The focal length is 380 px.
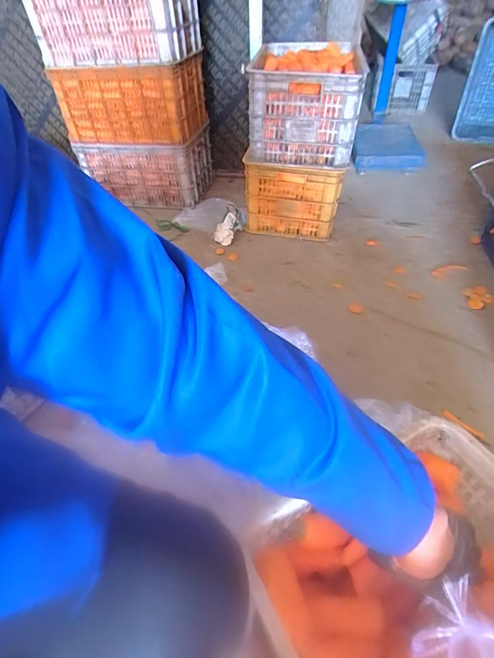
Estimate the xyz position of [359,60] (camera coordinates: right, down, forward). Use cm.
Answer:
(38.8, -92.8, 132.6)

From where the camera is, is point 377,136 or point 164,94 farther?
point 377,136

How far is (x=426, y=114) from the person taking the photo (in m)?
2.37

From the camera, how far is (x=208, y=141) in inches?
68.44

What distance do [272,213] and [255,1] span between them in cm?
132.2

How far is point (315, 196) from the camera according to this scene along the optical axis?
1.34m

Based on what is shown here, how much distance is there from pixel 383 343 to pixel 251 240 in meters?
0.66

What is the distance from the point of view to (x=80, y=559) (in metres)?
0.26

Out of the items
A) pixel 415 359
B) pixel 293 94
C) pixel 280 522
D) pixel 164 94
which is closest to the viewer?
pixel 280 522

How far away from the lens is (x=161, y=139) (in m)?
1.50

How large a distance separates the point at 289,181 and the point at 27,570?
129.0 cm

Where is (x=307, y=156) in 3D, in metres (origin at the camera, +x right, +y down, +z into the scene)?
(0.197, -0.565, 1.253)

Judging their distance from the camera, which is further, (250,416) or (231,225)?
(231,225)

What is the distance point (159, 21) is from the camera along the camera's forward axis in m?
1.36

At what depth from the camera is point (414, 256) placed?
1345mm

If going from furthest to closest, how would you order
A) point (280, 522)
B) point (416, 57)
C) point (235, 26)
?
point (416, 57), point (235, 26), point (280, 522)

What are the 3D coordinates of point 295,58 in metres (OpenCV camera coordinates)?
(0.183, -1.018, 1.439)

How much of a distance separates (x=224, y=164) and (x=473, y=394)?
147.0cm

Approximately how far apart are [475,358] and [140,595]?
3.376ft

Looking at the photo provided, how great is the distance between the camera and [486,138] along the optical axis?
2166 millimetres

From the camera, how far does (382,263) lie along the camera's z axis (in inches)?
52.77

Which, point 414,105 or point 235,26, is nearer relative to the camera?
point 235,26

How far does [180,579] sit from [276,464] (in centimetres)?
9.9
